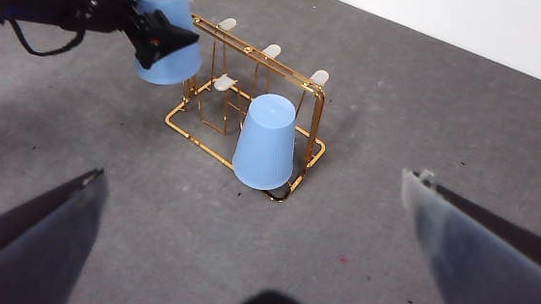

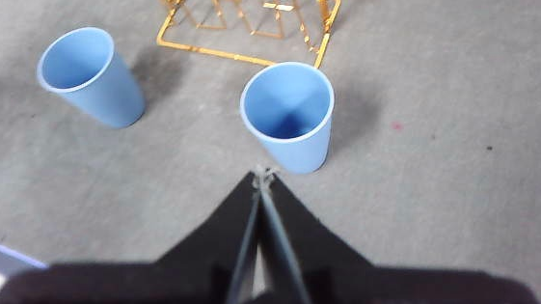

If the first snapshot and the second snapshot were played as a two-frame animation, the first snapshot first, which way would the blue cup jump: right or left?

left

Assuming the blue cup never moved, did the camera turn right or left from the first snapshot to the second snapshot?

right

